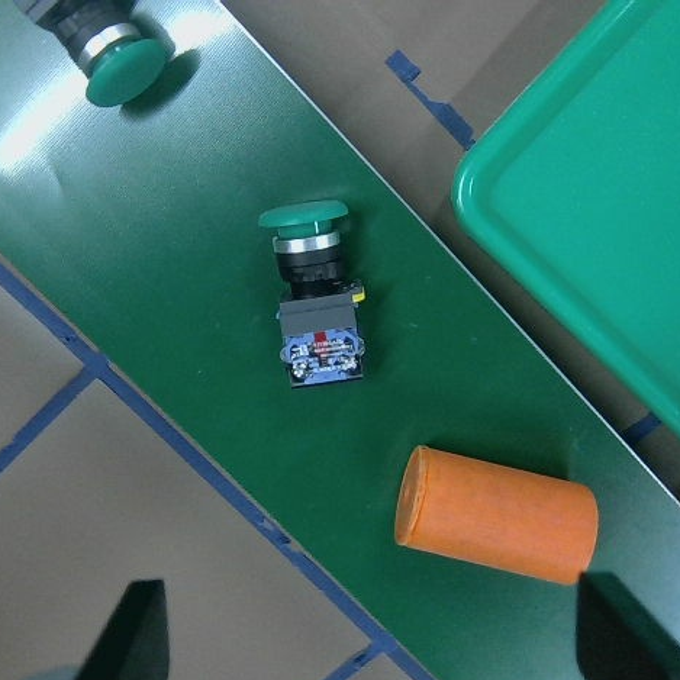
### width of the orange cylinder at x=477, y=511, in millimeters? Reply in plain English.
45 millimeters

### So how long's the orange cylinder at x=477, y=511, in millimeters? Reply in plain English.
close to 88 millimeters

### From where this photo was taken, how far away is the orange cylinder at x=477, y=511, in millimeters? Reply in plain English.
I'd say 300 millimeters.

